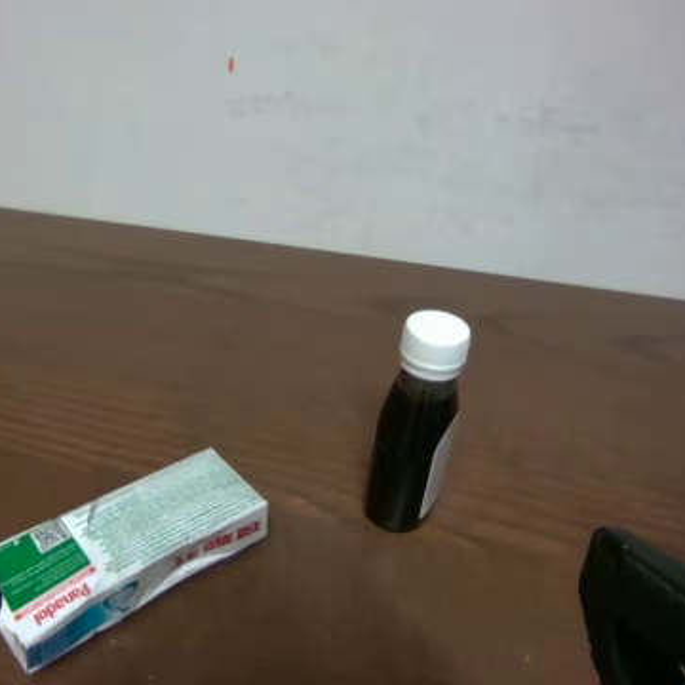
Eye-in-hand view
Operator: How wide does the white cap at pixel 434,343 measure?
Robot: Maybe 2.9 cm.
